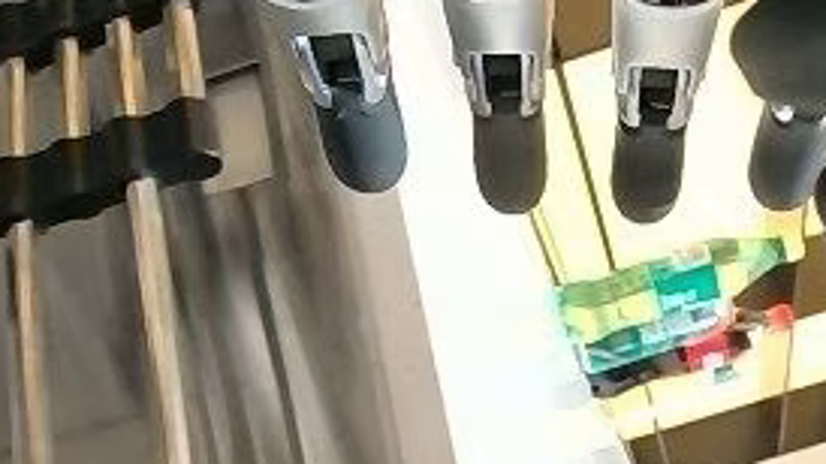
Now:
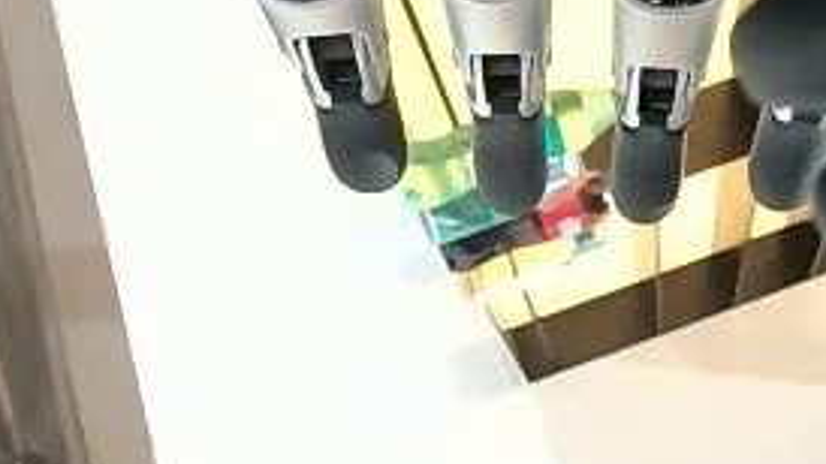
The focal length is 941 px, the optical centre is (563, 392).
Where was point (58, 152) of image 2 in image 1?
[418, 406]
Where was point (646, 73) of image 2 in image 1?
on the gripper
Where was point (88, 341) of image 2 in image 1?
out of view
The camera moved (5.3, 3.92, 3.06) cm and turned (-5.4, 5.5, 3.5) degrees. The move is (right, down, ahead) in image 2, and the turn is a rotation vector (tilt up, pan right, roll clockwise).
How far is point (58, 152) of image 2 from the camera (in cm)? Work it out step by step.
Same point in image 1: (418, 406)
Lens distortion: small
With the camera's turn undone = (418, 406) rotated by (5.4, -5.5, -3.5) degrees = (322, 328)
Disparity in x = 322 - 58 = 264 px
Pixels from centre = 322 - 563 = -241 px
Depth = (focal length * move right - pixels from centre * move ahead) / disparity = (941 * 5.3 - (-241) * 3.06) / 264 = (4987.3 - (-737.46)) / 264 = 5724.76 / 264 = 21.7 cm
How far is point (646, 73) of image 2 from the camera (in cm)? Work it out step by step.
Same point in image 1: it moves with the camera, so can't triangulate
Depth: about 16.6 cm
